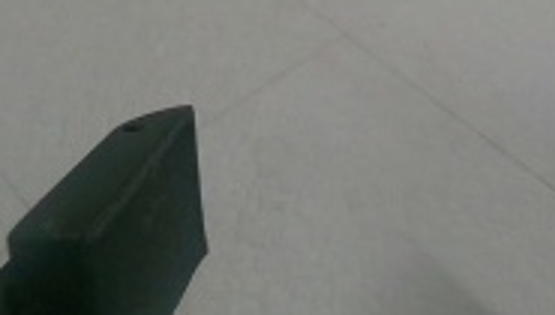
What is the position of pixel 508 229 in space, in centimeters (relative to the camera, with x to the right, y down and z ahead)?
(5.3, 1.7, 14.5)

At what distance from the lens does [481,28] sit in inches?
7.22

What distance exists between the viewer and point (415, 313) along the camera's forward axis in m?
0.136

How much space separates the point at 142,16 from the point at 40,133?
47mm

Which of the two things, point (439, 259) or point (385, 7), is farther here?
point (385, 7)

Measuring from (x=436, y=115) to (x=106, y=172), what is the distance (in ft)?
0.344

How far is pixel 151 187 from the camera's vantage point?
0.276 ft

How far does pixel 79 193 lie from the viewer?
0.256ft

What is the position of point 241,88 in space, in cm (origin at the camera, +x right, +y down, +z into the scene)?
(-0.9, -1.8, 17.5)

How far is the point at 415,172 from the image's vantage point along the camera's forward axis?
156mm

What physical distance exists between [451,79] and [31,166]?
0.108 meters

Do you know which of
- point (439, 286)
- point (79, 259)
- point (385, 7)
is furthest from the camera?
point (385, 7)

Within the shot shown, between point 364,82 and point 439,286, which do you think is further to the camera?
point 364,82

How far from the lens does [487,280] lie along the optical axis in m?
0.139

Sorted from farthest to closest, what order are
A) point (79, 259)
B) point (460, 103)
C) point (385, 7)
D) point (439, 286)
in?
point (385, 7) → point (460, 103) → point (439, 286) → point (79, 259)

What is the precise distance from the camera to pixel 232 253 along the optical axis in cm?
14.7

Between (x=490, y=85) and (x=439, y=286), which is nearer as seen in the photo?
(x=439, y=286)

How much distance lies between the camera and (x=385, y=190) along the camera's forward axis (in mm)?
154

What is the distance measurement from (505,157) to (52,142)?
11.2 centimetres

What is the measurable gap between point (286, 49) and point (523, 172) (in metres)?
0.073

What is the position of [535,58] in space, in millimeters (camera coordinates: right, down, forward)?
(73, -28, 175)

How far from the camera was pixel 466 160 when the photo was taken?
0.514 feet

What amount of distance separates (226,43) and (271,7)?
0.019 metres
